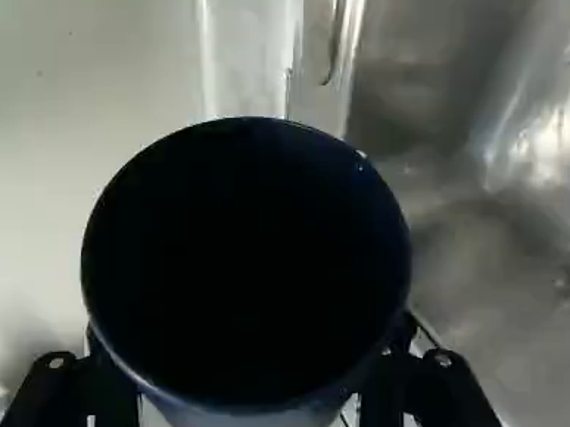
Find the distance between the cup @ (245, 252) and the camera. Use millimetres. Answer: 157
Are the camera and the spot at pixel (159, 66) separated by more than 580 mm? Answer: No.
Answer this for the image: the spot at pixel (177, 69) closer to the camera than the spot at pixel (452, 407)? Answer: No.
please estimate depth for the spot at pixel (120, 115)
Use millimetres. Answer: 394
